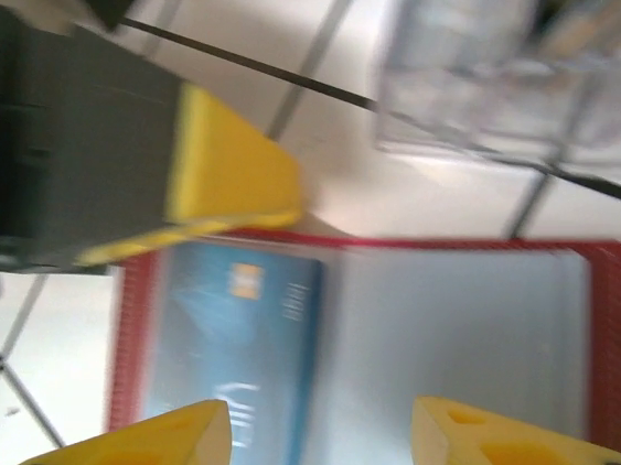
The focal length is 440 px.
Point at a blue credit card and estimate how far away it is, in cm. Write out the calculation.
Pixel: (232, 371)
Endpoints: (145, 367), (311, 391)
Apparent size = sqrt((311 - 145)^2 + (391 - 367)^2) = 168 px
True size ≈ 5.9 cm
Depth = focal length * true size / apparent size = 440 * 5.9 / 168 = 15.5 cm
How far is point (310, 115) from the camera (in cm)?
17.2
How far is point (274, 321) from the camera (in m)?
0.146
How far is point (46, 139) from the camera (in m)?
0.108
